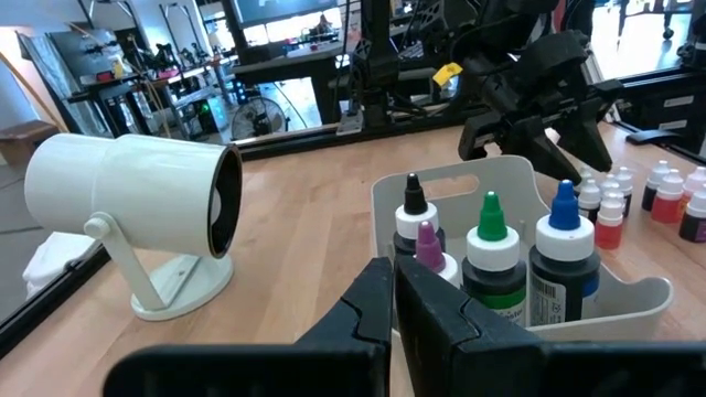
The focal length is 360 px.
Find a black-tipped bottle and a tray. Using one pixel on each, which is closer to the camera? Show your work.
Black-tipped bottle: at (417, 211), depth ≈ 22.9 cm
Tray: at (633, 303), depth ≈ 18.5 cm
Depths: 18.5 < 22.9
Closer: tray
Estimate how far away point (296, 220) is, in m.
0.468
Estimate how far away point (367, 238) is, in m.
0.398
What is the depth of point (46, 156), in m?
0.289
